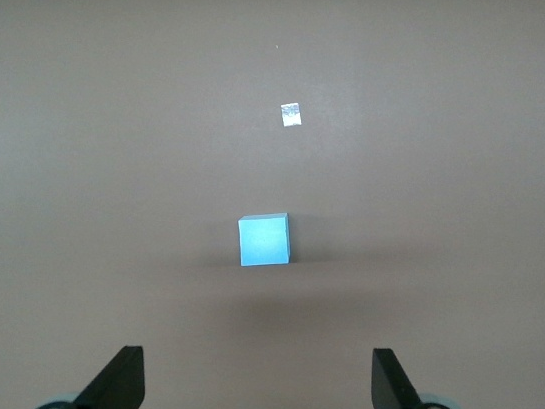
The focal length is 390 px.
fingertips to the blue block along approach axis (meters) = 0.327
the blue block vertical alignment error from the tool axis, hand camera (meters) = up by 0.002
